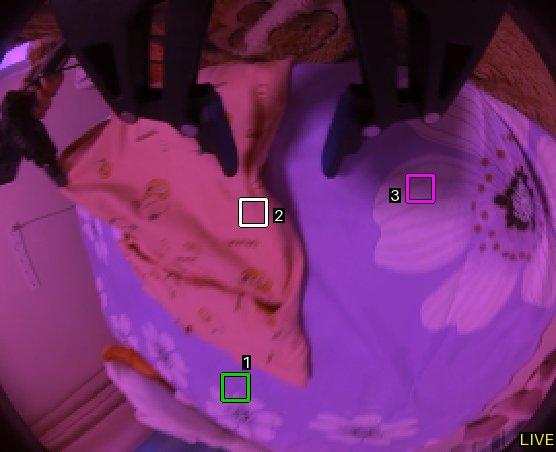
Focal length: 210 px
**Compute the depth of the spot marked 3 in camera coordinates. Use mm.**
112mm.

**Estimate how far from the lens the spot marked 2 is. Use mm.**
168mm.

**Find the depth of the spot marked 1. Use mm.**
378mm.

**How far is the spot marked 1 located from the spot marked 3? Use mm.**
511mm.

